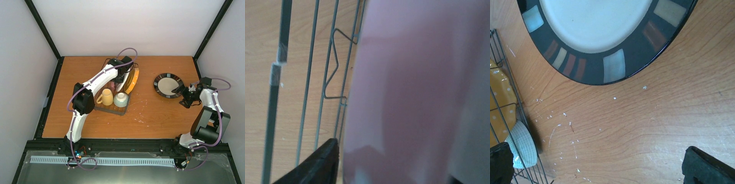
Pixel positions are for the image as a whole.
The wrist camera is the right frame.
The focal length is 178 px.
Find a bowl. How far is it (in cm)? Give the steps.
Position in the image: (523, 146)
Edges: (514, 126), (528, 168)
Apparent size = √((528 - 514)² + (168 - 126)²) = 44 px
Real size ≈ 9.3 cm
Depth = focal length × real size / apparent size = 178 × 9.3 / 44 = 37.6 cm
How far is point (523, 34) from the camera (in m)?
0.296
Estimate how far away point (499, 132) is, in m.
0.336
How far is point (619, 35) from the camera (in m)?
0.163
